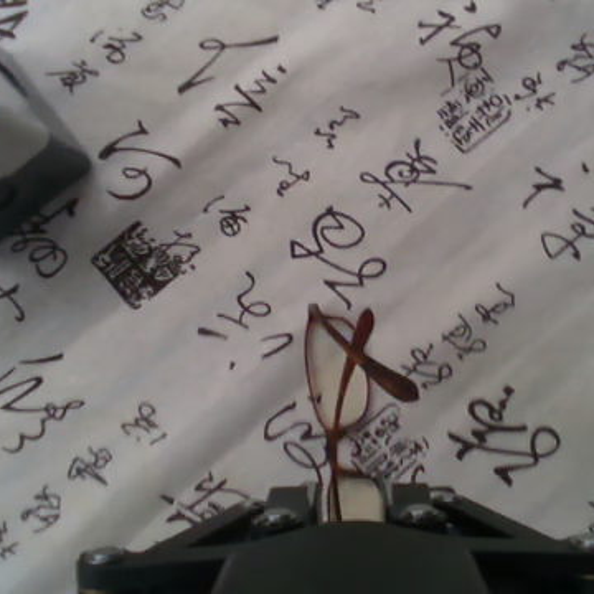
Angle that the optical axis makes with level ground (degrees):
82
